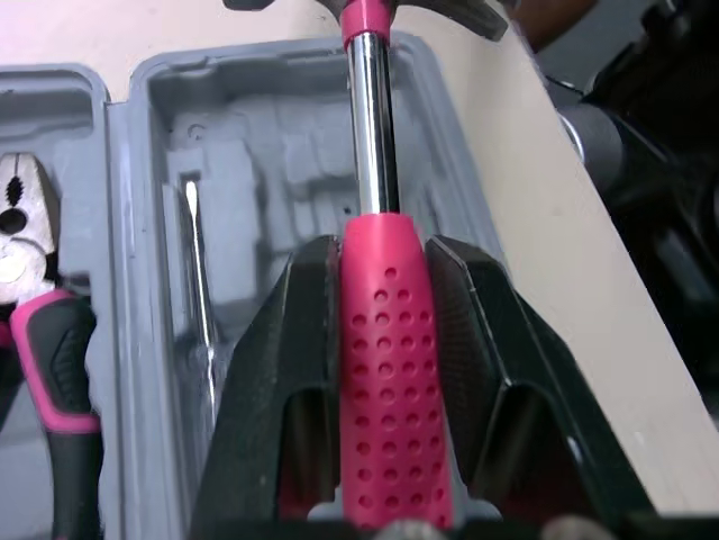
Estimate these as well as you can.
1. Is pixel x=114, y=329 nearer the camera than pixel x=87, y=145 is? True or false?
true
2. Which object, pixel x=336, y=348 or pixel x=119, y=48, has more distance to the camera? Answer in a sentence.
Seen from the camera, of pixel x=336, y=348 and pixel x=119, y=48 the further one is pixel x=119, y=48.
3. Which would the camera see as farther away: pixel x=57, y=452 or pixel x=273, y=228? Answer in a sentence.
Of pixel x=57, y=452 and pixel x=273, y=228, the one farther from the camera is pixel x=273, y=228.
4. How far back from the lens is pixel x=692, y=426? Answer in a sentence.
The scene depth at pixel x=692, y=426 is 6.1 inches.
5. How much is the distance from pixel x=87, y=145 to pixel x=57, y=452? Answer in a sentence.
The segment joining pixel x=87, y=145 and pixel x=57, y=452 has a length of 3.9 inches.
